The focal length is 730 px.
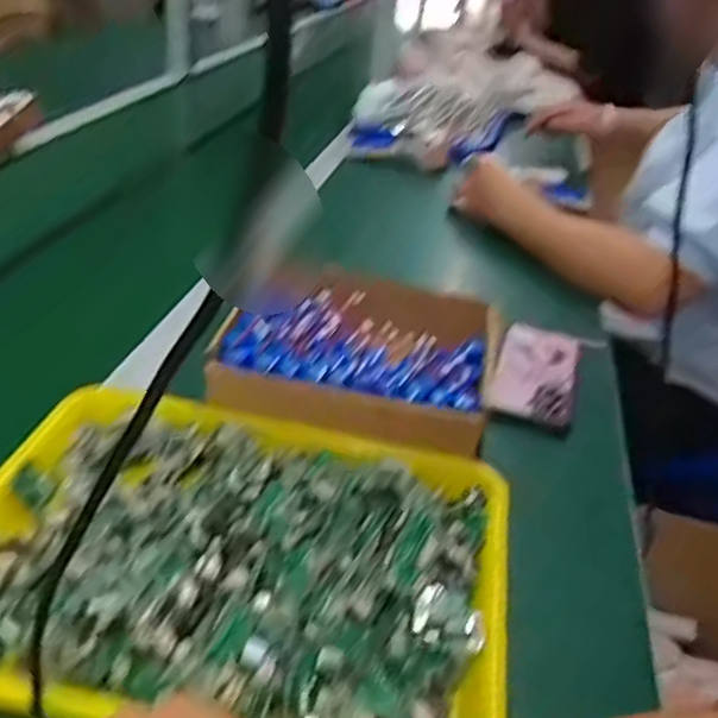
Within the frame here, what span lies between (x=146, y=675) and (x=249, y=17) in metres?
2.36

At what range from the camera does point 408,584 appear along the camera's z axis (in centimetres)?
42.4

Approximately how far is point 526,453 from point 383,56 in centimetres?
81.6

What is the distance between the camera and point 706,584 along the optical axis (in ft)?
3.18

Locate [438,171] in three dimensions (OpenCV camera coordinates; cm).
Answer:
(12.7, -30.2, 117.4)

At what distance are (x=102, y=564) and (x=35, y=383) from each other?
0.18 metres

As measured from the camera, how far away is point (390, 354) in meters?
0.56

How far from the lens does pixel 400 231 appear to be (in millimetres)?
1213

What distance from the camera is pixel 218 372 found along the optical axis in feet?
1.77

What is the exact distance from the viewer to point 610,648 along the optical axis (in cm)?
78.0

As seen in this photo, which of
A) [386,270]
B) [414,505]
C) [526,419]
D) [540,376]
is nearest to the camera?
[414,505]

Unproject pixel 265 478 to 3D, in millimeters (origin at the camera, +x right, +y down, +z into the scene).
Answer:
(-65, 83, 507)

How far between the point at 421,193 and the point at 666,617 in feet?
2.32

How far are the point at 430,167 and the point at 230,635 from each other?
3.017 feet

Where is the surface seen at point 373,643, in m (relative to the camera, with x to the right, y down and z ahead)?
(0.008, 0.154, 0.393)

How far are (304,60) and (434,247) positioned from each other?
0.90 m

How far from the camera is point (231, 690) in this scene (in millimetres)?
377

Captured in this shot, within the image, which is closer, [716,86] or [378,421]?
[378,421]

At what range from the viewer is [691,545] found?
3.152 ft

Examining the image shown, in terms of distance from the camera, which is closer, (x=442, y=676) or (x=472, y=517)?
(x=442, y=676)

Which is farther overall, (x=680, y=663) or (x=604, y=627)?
(x=680, y=663)

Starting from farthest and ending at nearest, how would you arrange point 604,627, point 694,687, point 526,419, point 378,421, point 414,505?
point 694,687 > point 604,627 > point 526,419 > point 378,421 > point 414,505

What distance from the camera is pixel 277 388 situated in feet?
1.76
